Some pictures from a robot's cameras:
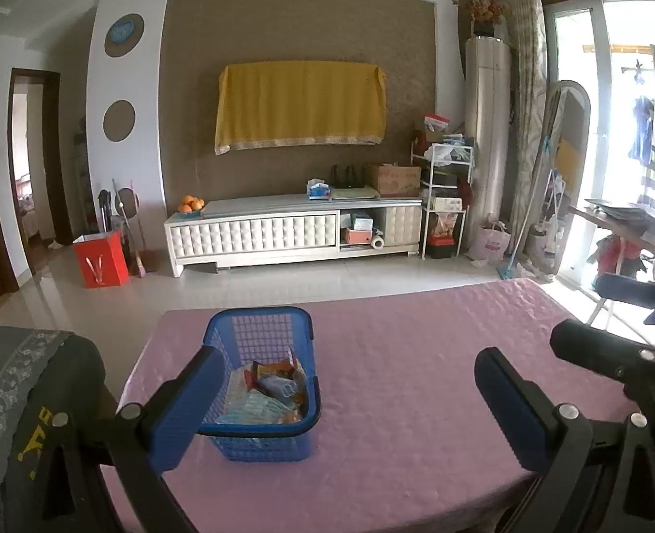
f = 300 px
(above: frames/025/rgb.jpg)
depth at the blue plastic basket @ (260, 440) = 0.3 metres
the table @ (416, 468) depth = 0.4 metres
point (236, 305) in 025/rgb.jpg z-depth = 1.6 metres
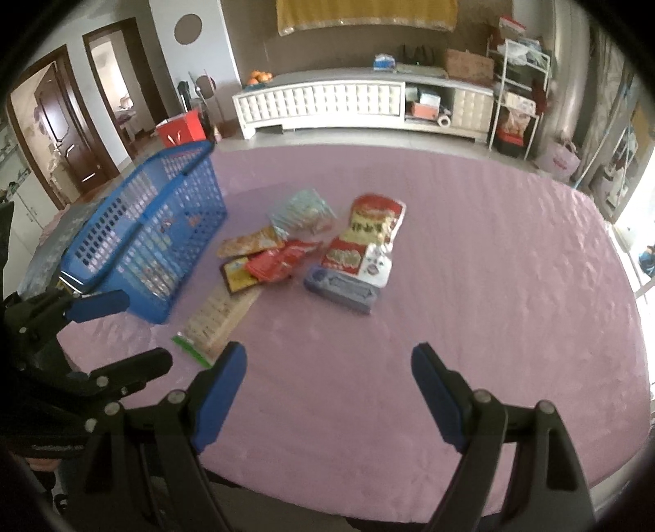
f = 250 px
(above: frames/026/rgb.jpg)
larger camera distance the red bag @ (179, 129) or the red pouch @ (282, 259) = The red bag
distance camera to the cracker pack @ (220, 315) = 0.3 metres
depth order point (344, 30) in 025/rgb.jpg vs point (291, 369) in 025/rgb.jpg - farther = Point (344, 30) in 025/rgb.jpg
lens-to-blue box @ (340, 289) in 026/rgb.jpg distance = 0.3 metres
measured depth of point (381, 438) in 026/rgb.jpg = 0.2 metres
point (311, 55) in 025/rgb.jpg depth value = 1.7 metres
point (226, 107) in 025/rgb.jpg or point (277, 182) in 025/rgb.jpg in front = Point (226, 107) in 025/rgb.jpg
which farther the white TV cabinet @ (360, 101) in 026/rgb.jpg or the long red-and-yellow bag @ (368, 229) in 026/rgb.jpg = The white TV cabinet
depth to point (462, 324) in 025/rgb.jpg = 0.7 metres
